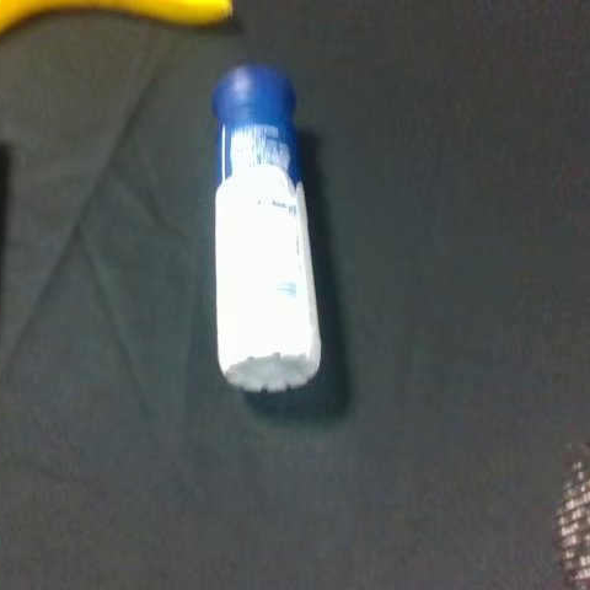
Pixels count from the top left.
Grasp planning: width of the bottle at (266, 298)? about 4.8 centimetres
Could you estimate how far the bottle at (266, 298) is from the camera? about 35.9 centimetres
